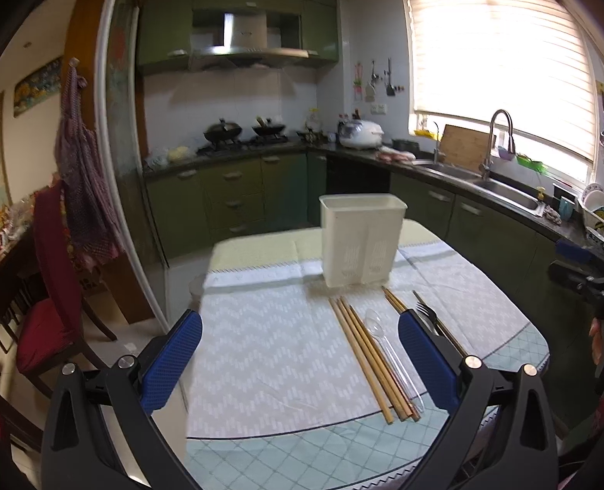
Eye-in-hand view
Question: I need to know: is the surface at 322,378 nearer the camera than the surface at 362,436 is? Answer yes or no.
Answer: no

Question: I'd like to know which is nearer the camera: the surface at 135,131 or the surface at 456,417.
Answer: surface at 456,417

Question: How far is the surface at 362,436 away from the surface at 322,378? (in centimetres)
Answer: 9.8

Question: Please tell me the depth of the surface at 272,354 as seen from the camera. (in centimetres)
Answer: 31.3

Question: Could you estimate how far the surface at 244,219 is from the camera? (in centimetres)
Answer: 187.1

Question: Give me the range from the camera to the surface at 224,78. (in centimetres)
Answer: 169.2

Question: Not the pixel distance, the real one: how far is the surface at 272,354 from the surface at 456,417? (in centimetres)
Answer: 30.5

